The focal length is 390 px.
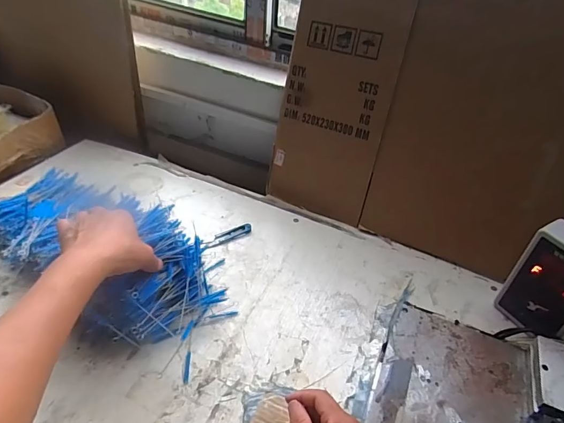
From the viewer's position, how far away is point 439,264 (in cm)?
72.5

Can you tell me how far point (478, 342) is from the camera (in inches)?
22.97

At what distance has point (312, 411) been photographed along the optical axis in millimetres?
445

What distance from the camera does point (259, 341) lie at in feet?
1.908

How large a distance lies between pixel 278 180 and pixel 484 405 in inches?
22.02

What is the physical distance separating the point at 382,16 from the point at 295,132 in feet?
0.889

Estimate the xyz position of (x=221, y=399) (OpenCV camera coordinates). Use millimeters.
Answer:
(-78, 245, 515)

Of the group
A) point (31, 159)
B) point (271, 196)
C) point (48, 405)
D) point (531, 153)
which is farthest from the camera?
point (31, 159)

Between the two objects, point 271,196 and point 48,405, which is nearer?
point 48,405

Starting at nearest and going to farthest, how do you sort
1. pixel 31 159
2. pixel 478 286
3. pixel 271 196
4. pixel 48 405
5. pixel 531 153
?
pixel 48 405 → pixel 531 153 → pixel 478 286 → pixel 271 196 → pixel 31 159

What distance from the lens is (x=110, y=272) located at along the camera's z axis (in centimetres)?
43.4

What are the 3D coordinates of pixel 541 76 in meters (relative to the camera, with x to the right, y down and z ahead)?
(0.438, -0.228, 0.624)

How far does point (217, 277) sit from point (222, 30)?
1.864ft

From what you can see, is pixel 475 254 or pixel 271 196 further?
pixel 271 196

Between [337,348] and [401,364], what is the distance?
9.5cm

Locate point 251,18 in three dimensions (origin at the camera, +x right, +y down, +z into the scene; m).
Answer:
(-0.064, -0.415, 0.843)

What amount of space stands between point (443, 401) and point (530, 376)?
5.61 inches

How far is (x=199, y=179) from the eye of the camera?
0.894 meters

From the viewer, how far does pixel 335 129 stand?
77.2 centimetres

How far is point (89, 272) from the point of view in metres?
0.401

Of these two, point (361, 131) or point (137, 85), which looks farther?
point (137, 85)

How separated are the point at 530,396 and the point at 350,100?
22.25 inches

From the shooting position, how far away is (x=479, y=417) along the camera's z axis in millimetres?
498
